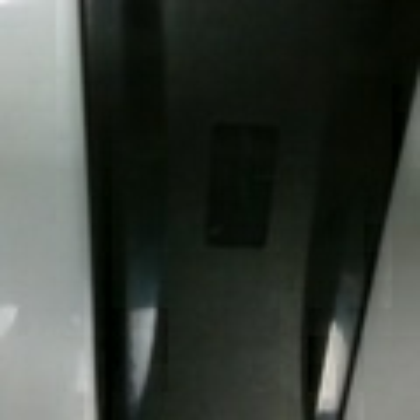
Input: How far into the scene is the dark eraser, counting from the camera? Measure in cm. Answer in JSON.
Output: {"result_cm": 8.3}
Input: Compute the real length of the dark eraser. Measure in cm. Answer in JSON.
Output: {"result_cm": 2.0}
